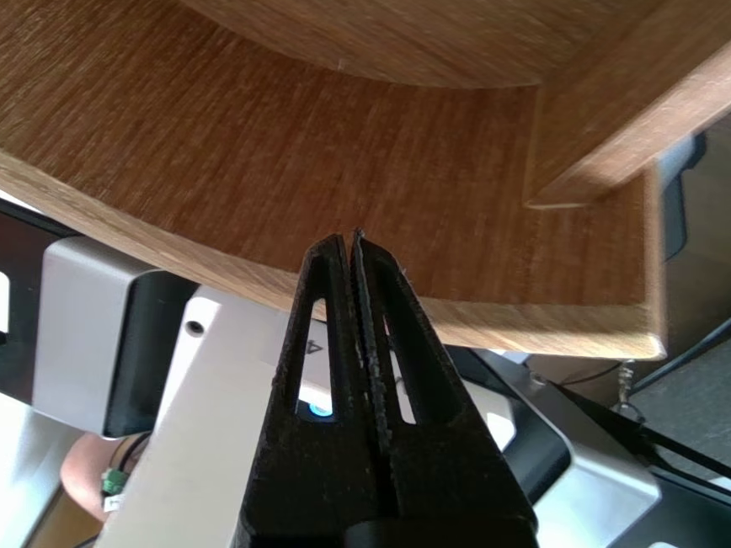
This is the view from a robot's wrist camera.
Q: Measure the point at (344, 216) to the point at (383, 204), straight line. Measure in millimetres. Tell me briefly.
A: 14 mm
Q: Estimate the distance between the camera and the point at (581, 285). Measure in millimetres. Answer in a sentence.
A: That's 151 mm.
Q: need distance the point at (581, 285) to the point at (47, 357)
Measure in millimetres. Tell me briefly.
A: Looks like 317 mm.
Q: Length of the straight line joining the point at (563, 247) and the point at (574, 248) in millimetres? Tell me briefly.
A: About 3 mm.
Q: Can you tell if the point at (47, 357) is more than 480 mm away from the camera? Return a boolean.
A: false
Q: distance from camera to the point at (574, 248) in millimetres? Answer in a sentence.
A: The camera is 159 mm from the point at (574, 248).
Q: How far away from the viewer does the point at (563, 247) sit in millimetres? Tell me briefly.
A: Roughly 161 mm.
